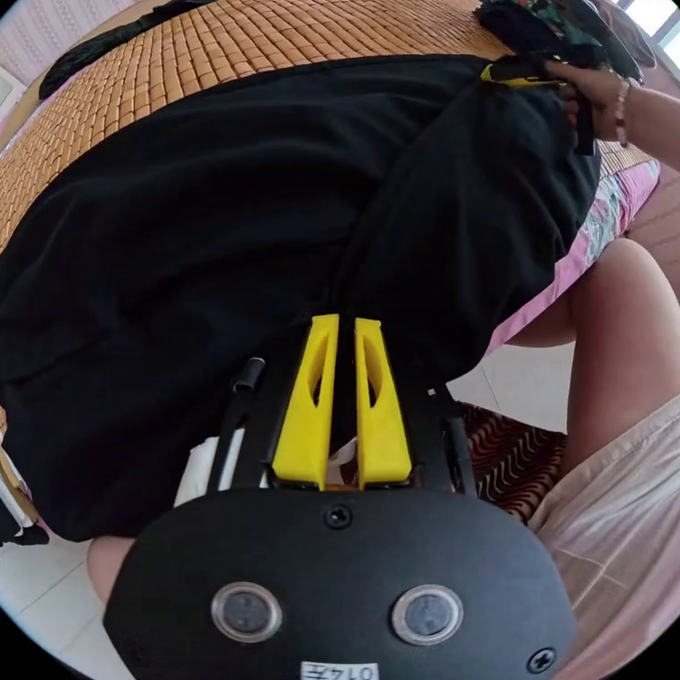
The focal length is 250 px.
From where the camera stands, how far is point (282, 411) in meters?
0.079

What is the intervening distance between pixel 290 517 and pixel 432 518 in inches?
1.23

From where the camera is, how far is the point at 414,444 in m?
0.069

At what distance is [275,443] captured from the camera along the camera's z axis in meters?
0.070

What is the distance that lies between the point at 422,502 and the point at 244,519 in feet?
0.131

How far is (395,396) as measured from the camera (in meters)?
0.084

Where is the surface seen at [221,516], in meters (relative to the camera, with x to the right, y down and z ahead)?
(-0.027, 0.041, 0.047)

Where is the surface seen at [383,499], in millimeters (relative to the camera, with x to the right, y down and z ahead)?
(9, 36, 51)

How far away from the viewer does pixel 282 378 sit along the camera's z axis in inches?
3.52

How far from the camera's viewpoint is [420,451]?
6.7 cm

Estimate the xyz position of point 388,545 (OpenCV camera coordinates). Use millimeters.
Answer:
(10, 44, 43)

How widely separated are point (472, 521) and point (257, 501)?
49mm

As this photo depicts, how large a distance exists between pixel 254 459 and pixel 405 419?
0.152 ft

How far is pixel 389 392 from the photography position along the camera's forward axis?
3.34 inches

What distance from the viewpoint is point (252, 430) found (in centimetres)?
7.2

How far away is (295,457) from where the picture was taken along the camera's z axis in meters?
0.067
